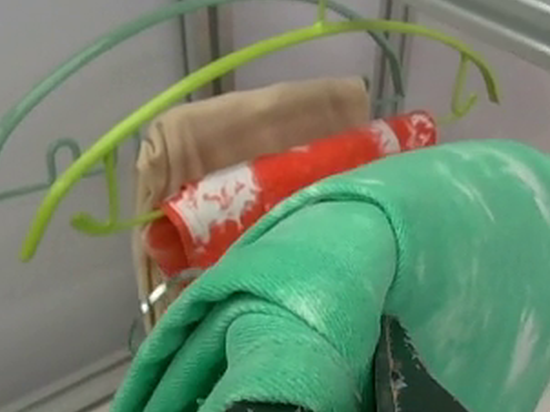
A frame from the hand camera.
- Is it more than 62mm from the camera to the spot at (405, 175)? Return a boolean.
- True
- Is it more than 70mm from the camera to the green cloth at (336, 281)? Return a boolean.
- True
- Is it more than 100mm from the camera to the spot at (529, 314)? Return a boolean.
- True
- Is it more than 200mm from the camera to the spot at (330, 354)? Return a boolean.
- False
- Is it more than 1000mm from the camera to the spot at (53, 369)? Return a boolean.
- False
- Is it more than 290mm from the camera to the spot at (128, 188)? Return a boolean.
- True
